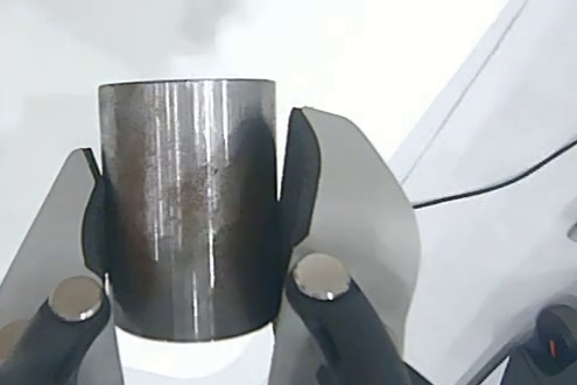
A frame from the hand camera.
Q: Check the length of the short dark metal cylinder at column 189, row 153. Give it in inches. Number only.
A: 2
